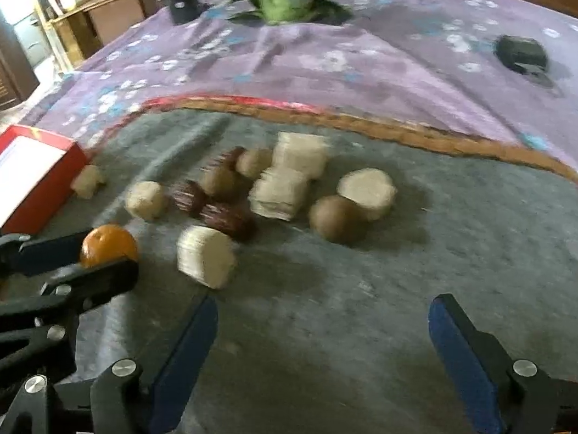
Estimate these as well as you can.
Does a 6.3 cm opening suffice to grasp the brown round fruit at [336, 218] across its width? (yes/no) Answer: Yes.
What's the depth to the brown round fruit at [336, 218] in cm? Just the number. Answer: 16.4
depth from camera for the small orange fruit at [107, 243]
Report lengths in cm. Just the number. Answer: 14.9
